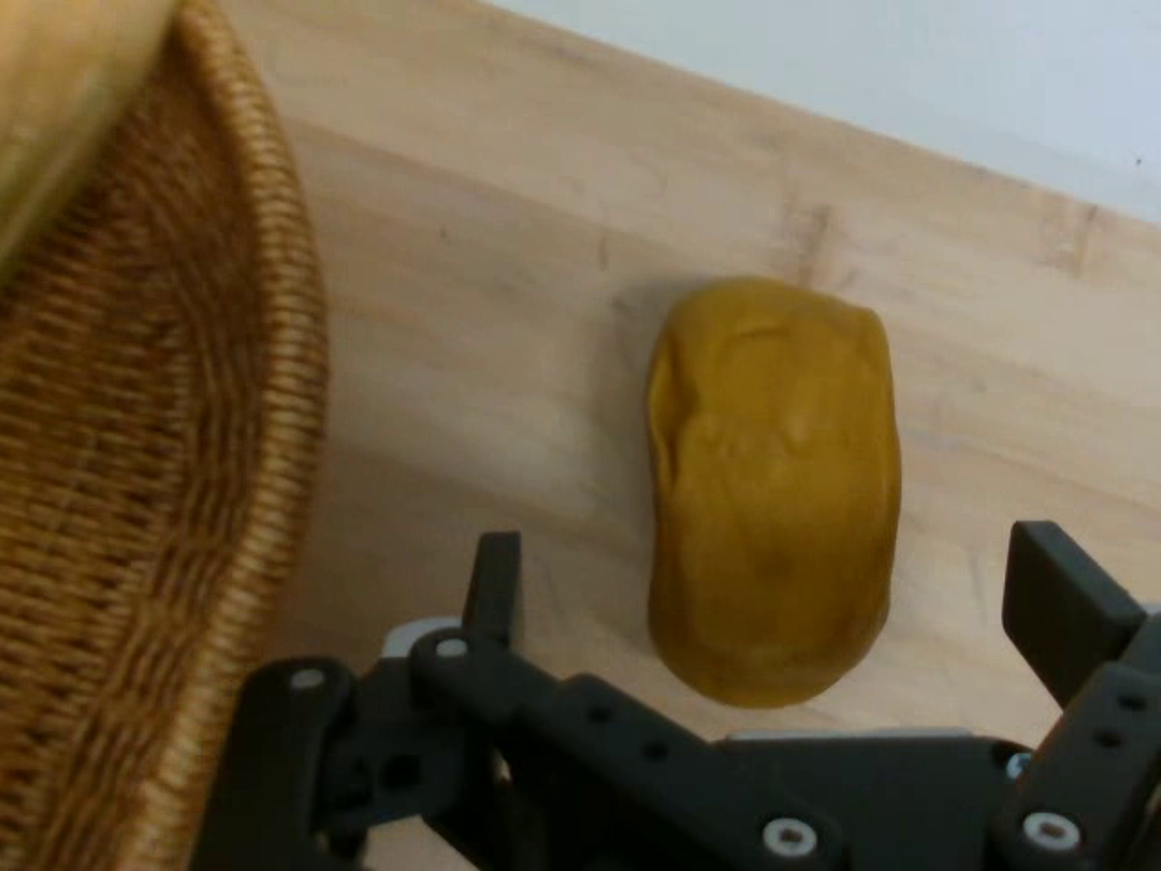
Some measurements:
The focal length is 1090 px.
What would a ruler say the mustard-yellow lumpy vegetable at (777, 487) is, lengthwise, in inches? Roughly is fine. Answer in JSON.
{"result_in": 4}

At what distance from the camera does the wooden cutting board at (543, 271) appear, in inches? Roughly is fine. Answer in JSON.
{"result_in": 11}

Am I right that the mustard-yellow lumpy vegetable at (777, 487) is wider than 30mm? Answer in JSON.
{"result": true}

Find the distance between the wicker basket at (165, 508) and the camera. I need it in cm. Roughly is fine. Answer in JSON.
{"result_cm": 26}

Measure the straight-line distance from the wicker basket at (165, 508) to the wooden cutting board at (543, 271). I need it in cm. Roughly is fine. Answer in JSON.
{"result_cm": 11}

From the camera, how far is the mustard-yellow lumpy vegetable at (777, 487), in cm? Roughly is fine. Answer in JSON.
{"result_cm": 24}

